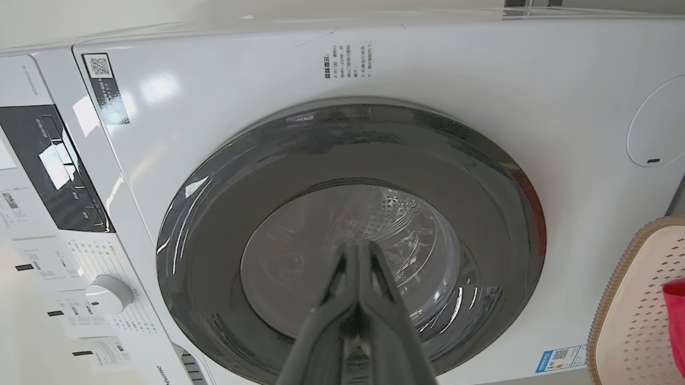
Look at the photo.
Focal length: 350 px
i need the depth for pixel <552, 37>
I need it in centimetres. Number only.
29.2

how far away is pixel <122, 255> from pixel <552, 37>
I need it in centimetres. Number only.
50.5

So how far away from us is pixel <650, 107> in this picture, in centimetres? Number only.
31.8

